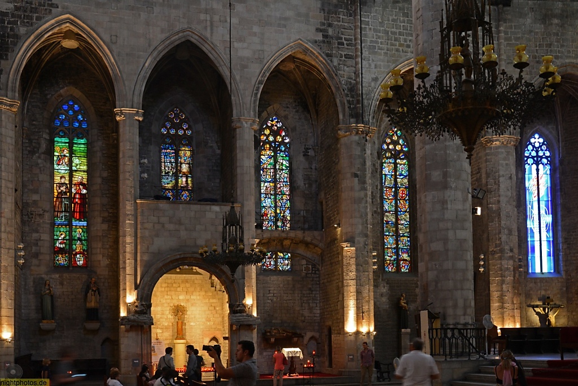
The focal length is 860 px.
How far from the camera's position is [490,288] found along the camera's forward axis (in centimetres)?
2362

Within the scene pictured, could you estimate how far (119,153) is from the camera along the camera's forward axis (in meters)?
22.0

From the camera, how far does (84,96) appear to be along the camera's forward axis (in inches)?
966

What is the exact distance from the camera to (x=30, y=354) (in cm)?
2186

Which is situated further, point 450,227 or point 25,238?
point 25,238

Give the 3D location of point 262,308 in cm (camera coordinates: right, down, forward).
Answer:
(-79, 340, 2539)

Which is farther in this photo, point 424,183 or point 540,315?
point 540,315

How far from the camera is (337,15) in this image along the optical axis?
24.1m

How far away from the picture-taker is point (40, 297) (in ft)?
75.4

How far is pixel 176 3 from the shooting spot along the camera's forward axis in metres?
22.5

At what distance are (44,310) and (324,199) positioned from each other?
28.2 feet

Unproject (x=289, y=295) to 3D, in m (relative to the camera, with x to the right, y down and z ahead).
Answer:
(0.01, 3.07, 25.84)

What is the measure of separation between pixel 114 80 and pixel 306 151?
688cm

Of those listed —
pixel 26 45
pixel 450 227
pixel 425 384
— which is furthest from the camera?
pixel 26 45

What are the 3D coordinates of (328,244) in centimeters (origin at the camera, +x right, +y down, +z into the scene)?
(116, 149, 2516)

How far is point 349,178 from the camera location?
2372 centimetres

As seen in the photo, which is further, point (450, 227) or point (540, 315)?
point (540, 315)

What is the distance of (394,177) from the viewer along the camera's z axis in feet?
89.7

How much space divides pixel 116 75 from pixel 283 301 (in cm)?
846

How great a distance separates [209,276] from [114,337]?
11.7ft

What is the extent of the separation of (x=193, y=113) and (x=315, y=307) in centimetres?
686

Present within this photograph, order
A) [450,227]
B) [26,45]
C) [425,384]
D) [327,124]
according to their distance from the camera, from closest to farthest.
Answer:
[425,384], [450,227], [26,45], [327,124]

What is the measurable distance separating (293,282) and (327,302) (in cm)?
129
